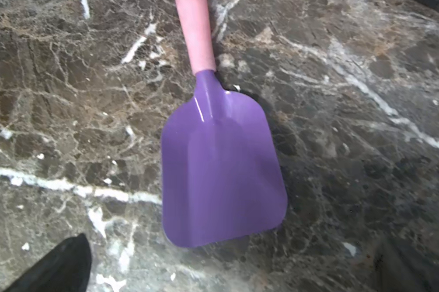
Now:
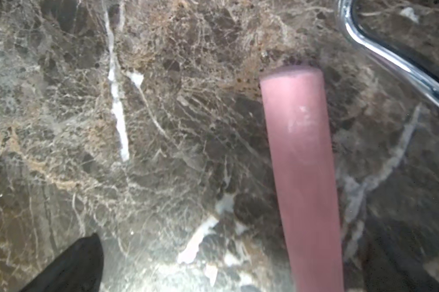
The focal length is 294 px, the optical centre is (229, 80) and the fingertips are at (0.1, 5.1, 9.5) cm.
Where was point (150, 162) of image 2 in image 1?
[104, 16]
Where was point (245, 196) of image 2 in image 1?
[162, 23]
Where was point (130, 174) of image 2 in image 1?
[90, 25]
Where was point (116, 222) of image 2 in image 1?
[81, 51]
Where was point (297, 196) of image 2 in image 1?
out of view
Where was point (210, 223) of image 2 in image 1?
[141, 40]
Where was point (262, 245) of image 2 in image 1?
[172, 45]
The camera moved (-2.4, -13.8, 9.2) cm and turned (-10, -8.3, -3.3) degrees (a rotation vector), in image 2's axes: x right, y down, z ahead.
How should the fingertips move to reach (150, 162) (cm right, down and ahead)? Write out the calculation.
Match in image 1: (104, 16)
Lens distortion: small
Without the rotation = (104, 16) rotated by (10, 8.3, 3.3) degrees = (152, -42)
Disparity in y = -42 − 162 = -204 px
Pixels from centre = -42 − 80 = -122 px
Depth = (focal length × move down − pixels from centre × move ahead) / disparity = (294 × (-13.8) − (-122) × 9.2) / (-204) = (-4057.2 − (-1122.4)) / (-204) = -2934.8 / (-204) = 14.4 cm
Right of the camera ≈ -3.8 cm
Down from the camera ≈ 3.7 cm
Offset = (right, down, depth) − fingertips = (-3.8, 3.7, 14.4) − (0.1, 5.1, 9.5) = (-3.9, -1.4, 4.9) cm
Between the fingers? no
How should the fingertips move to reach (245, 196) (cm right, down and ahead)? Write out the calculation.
Match in image 1: (162, 23)
Lens distortion: small
Without the rotation = (162, 23) rotated by (10, 8.3, 3.3) degrees = (208, -34)
Disparity in y = -34 − 196 = -230 px
Pixels from centre = -34 − 80 = -114 px
Depth = (focal length × move down − pixels from centre × move ahead) / disparity = (294 × (-13.8) − (-114) × 9.2) / (-230) = (-4057.2 − (-1048.8)) / (-230) = -3008.4 / (-230) = 13.1 cm
Right of the camera ≈ 0.7 cm
Down from the camera ≈ 4.8 cm
Offset = (right, down, depth) − fingertips = (0.7, 4.8, 13.1) − (0.1, 5.1, 9.5) = (0.6, -0.3, 3.6) cm
Between the fingers? no
